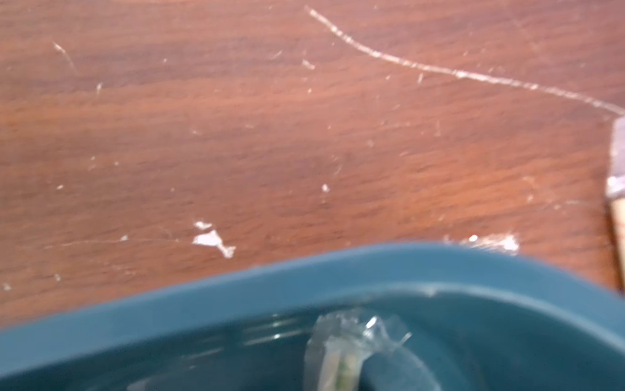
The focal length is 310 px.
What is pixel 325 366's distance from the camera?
3.50 inches

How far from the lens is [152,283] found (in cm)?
9.7

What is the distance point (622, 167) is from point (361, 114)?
85 millimetres

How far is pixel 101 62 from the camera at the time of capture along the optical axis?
11.4cm

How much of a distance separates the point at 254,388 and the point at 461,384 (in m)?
0.062

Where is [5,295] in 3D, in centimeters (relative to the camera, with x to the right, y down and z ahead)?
(-10.4, 3.1, 9.6)

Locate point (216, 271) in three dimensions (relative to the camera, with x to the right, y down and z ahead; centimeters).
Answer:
(-3.2, 2.4, 9.8)

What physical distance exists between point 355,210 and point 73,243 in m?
0.096

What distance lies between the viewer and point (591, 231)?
102 millimetres

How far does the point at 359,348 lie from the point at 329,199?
45 mm

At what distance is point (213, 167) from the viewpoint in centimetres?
10.6

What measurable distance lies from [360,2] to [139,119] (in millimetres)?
86

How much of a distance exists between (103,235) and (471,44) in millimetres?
139

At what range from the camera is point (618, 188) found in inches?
4.08

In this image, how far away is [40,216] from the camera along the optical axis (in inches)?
4.01

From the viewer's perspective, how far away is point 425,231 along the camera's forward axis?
102mm

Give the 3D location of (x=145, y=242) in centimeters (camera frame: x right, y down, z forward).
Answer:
(-5.6, 1.5, 10.0)

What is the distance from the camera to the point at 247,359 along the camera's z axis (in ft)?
0.297
